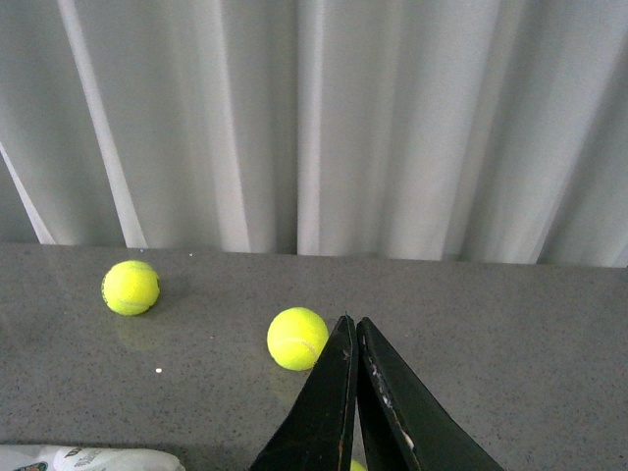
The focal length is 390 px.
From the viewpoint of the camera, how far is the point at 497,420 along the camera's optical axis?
0.393 metres

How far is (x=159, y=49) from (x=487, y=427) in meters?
0.573

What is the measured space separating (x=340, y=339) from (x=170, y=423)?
36.3cm

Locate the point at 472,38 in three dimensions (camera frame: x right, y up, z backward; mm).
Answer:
(181, 230, -443)

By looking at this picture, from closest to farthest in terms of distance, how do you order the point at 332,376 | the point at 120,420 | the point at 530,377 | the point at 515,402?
the point at 332,376 → the point at 120,420 → the point at 515,402 → the point at 530,377

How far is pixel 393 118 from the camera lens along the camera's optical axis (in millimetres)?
532

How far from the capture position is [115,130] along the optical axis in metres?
0.511

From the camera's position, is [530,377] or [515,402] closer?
[515,402]

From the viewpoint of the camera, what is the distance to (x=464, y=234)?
2.146ft

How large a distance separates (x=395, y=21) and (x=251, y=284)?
1.286 feet

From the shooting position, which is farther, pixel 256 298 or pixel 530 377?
pixel 256 298

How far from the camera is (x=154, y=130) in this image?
1.775 ft

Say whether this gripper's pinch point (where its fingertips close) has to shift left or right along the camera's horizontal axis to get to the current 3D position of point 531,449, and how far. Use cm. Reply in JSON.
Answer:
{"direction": "right", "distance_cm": 19.8}

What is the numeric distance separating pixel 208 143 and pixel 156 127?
0.245 ft

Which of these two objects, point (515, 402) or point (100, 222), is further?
point (100, 222)

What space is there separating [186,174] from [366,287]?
1.053ft

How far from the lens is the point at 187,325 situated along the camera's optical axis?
495mm

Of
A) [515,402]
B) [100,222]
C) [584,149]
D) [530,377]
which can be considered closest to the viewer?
[515,402]

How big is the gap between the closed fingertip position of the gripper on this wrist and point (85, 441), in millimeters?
383

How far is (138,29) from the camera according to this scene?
468mm

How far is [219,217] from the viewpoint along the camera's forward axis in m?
0.615

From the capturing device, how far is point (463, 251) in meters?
0.677

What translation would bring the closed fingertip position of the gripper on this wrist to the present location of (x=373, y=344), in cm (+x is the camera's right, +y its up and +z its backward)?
(0.5, 0.0, 1.5)

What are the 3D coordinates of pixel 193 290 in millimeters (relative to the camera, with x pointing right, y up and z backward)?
(-172, -72, -555)

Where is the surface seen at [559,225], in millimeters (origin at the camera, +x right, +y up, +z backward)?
(402, 25, -635)

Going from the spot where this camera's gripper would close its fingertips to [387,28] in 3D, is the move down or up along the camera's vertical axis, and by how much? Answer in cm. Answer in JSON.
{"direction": "up", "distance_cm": 27.7}

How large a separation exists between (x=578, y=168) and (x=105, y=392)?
697 mm
